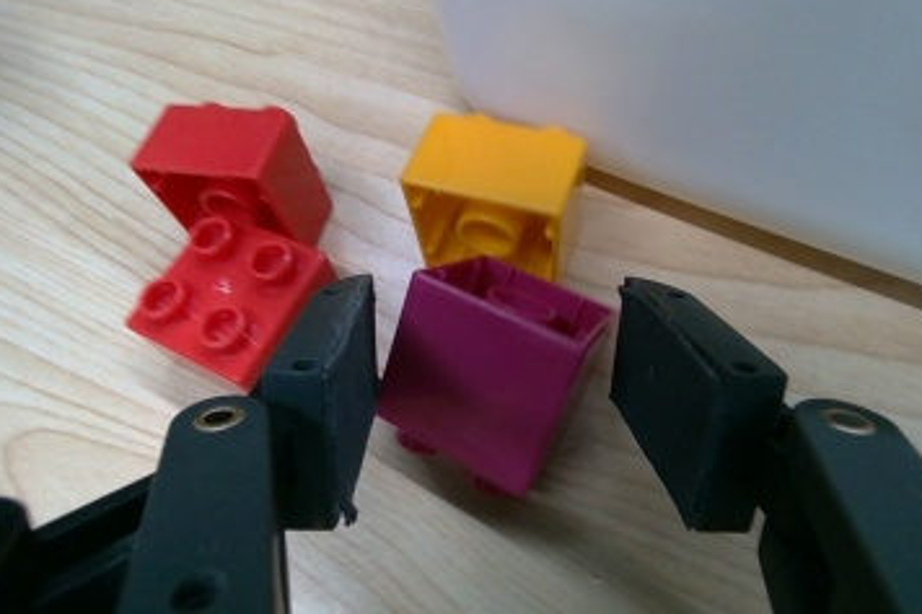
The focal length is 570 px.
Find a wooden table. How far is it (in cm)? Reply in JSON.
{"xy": [22, 382], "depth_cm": 13.3}
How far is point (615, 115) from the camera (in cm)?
11.0
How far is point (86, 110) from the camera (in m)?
0.181
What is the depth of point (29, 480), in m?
0.121
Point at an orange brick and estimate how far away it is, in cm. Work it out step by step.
Pixel: (493, 193)
Opposite edges: (403, 183), (565, 204)
Apparent span = sqrt((565 - 403)^2 + (204 - 183)^2) = 163 px
Actual span: about 3.0 cm
Depth = focal length * actual span / apparent span = 570 * 3.0 / 163 = 10.5 cm
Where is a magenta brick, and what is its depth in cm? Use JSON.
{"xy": [488, 382], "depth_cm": 8.0}
